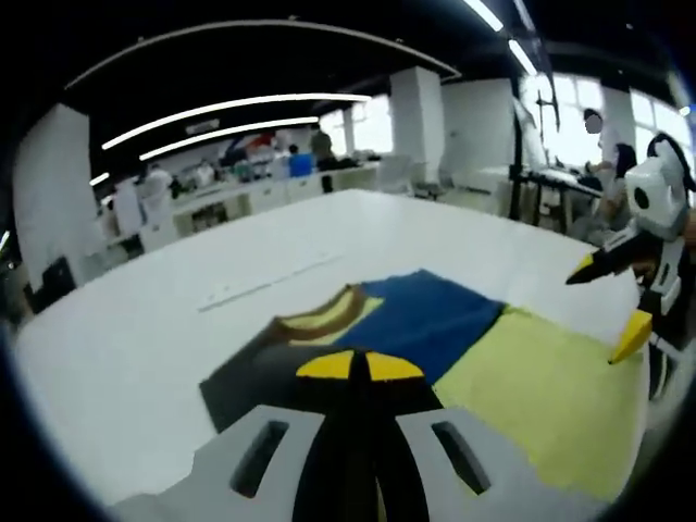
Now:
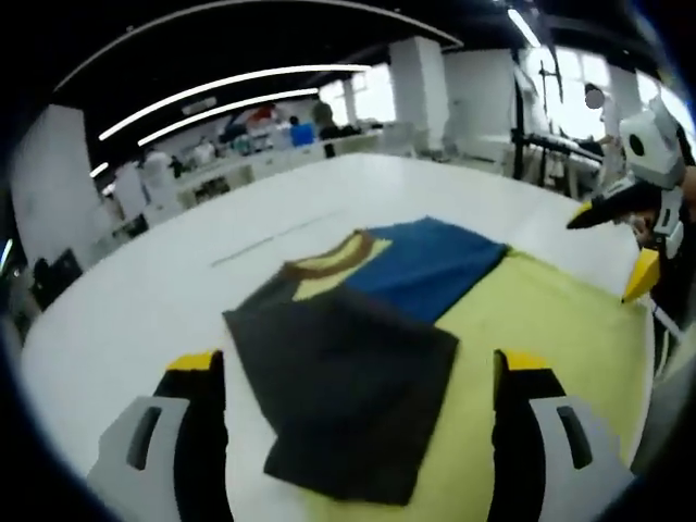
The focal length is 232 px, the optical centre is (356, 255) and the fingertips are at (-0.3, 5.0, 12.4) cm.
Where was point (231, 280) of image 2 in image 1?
[217, 331]
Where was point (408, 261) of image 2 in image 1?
[402, 320]
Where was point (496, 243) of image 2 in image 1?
[492, 300]
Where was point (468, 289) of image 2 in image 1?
[465, 351]
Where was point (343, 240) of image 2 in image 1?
[334, 296]
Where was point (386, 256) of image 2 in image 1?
[378, 315]
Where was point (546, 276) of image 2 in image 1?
[543, 334]
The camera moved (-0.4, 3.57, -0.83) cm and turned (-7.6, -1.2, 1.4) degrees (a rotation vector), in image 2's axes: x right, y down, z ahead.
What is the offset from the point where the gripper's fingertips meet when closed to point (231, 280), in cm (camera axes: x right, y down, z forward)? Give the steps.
Match in image 1: (217, 331)
Lens distortion: too large to triangulate
Estimated depth ≈ 29.0 cm
Right of the camera ≈ -17.7 cm
Down from the camera ≈ 3.5 cm
From the fingertips = (right, down, depth) - fingertips = (-17.7, 3.5, 29.0) - (-0.3, 5.0, 12.4) = (-17.4, -1.5, 16.6) cm
If I closed now, would that point be between the fingertips? no
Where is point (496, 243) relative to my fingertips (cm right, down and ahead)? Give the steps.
Match in image 1: (492, 300)
Lens distortion: too large to triangulate
Estimated depth ≈ 26.5 cm
Right of the camera ≈ 18.4 cm
Down from the camera ≈ -1.6 cm
From the fingertips = (right, down, depth) - fingertips = (18.4, -1.6, 26.5) - (-0.3, 5.0, 12.4) = (18.7, -6.6, 14.1) cm
If I closed now, would that point be between the fingertips? no
